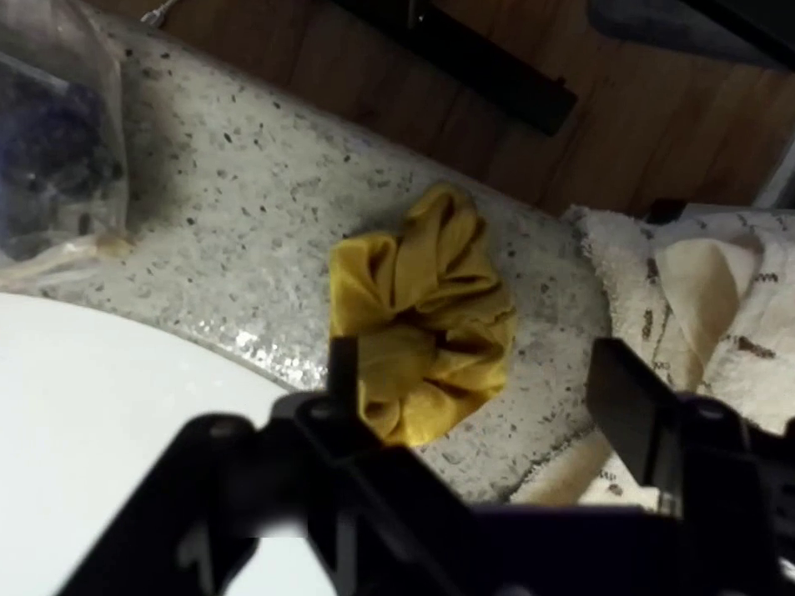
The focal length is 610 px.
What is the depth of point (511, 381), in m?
0.234
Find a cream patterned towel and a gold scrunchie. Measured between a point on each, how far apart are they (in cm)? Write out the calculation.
Cream patterned towel: pixel (747, 292), depth: about 18.2 cm
Gold scrunchie: pixel (420, 298), depth: about 18.9 cm
Gap across the image: about 9.6 cm
Depth gap = 18.9 - 18.2 = 0.7 cm
Straight-line distance = sqrt(gap across the image^2 + depth gap^2) = sqrt(9.6^2 + 0.7^2) = 9.6 cm
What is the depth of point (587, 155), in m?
1.005
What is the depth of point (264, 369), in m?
0.237
